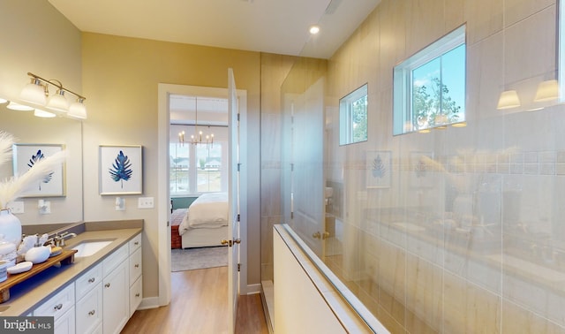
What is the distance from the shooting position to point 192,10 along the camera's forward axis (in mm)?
1914

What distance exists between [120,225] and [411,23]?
3.02 m

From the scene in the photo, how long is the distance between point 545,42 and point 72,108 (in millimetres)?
3092

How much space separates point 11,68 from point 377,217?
2.73m

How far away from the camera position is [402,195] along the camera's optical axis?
4.57ft

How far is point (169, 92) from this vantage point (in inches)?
94.7

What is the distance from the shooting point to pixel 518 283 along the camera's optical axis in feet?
3.00

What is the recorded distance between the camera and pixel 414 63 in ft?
4.52

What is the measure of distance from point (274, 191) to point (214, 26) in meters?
1.83

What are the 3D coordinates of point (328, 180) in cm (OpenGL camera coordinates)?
(38, -11, -182)

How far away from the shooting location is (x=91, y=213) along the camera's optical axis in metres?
2.25

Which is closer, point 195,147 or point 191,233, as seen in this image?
point 191,233

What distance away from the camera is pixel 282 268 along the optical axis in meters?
1.68

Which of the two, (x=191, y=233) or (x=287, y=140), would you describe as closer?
(x=287, y=140)

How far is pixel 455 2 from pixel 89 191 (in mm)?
3226

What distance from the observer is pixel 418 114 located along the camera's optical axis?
1343 mm

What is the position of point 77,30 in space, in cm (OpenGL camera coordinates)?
(-200, 133, -217)

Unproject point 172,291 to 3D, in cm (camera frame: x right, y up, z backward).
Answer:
(-132, -149, -268)

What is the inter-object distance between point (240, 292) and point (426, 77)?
8.91ft

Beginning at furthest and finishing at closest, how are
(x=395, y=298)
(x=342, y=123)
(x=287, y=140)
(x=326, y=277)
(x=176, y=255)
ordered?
(x=176, y=255), (x=287, y=140), (x=342, y=123), (x=395, y=298), (x=326, y=277)

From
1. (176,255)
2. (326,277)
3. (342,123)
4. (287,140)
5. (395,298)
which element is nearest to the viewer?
(326,277)

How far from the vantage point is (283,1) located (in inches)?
71.7

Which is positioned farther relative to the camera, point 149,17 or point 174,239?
point 174,239
